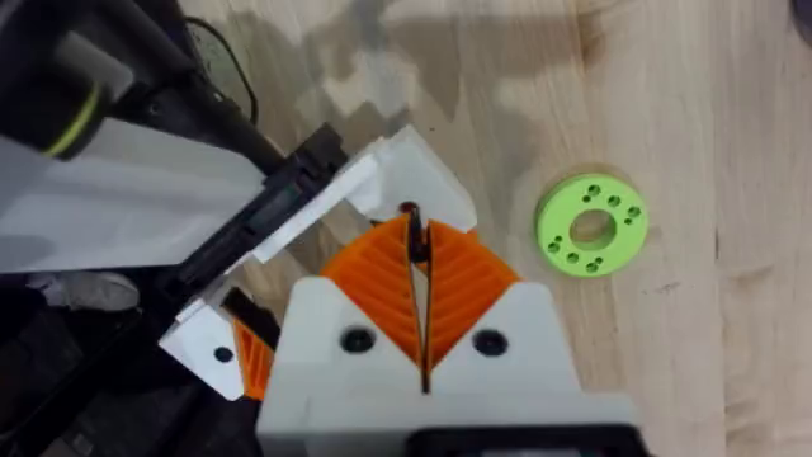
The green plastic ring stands 2 cm high.
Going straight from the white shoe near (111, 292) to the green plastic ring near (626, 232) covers 141 cm.
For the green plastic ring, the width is 9 cm.
